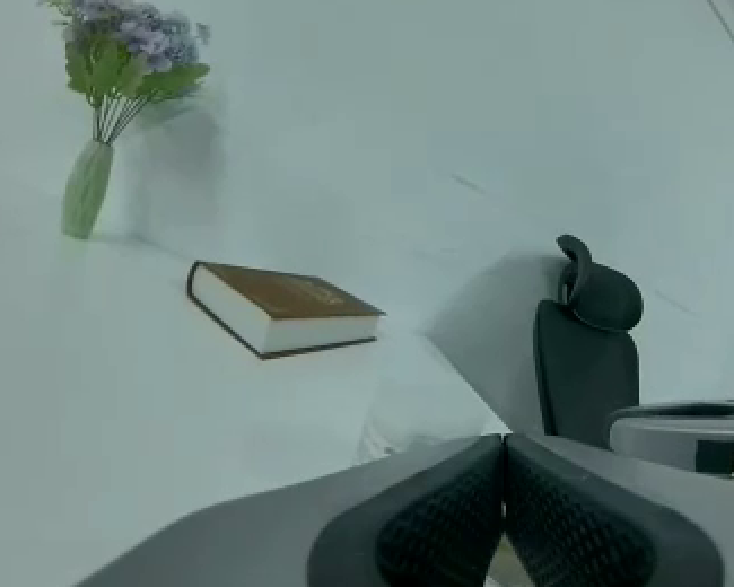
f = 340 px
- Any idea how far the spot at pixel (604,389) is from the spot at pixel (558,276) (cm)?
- 28.7 cm
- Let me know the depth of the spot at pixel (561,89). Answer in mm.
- 606 mm
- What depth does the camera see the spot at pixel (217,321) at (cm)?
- 42.0 cm
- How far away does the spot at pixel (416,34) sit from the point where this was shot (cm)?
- 55.5 cm
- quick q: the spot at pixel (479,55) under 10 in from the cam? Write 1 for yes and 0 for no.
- 0
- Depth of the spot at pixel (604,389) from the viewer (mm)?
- 562 mm
